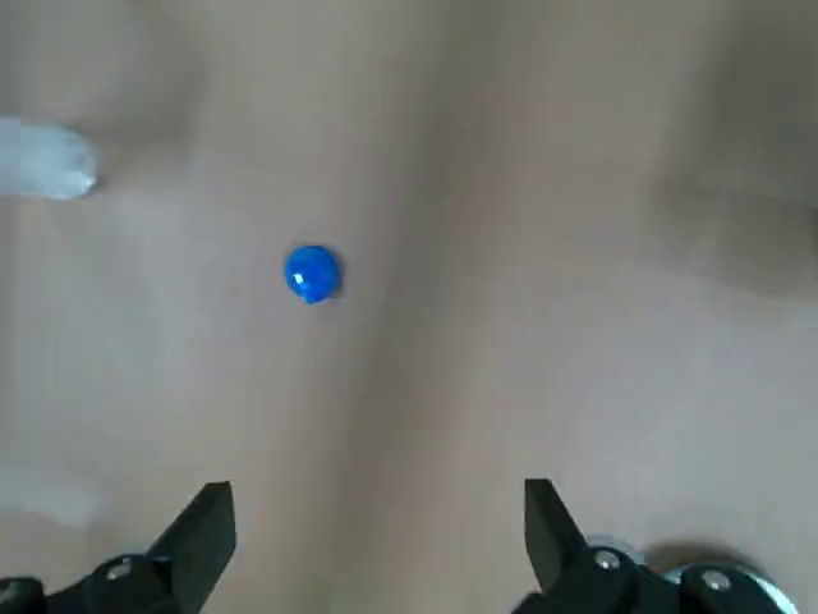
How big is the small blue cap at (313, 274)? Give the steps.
Physical span ≈ 7.0 cm
Endpoints: (313, 244), (313, 303)
Apparent span = 303 − 244 = 59 px
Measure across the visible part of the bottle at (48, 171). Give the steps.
Physical span ≈ 8.2 cm
Endpoints: (48, 125), (48, 198)
Apparent span = 198 − 125 = 73 px
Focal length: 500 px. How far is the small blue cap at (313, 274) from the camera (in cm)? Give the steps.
Depth = focal length × physical span ÷ apparent span = 500 × 7.0 ÷ 59 = 59.3 cm
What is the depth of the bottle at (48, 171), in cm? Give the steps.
Depth = focal length × physical span ÷ apparent span = 500 × 8.2 ÷ 73 = 56.2 cm
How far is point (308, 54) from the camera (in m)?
0.56
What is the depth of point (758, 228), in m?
0.53
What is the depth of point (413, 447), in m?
0.62
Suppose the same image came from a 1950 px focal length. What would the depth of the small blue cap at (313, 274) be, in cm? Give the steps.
Depth = focal length × physical span ÷ apparent span = 1950 × 7.0 ÷ 59 = 231.4 cm
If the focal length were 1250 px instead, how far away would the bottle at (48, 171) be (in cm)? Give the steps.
Depth = focal length × physical span ÷ apparent span = 1250 × 8.2 ÷ 73 = 140.4 cm
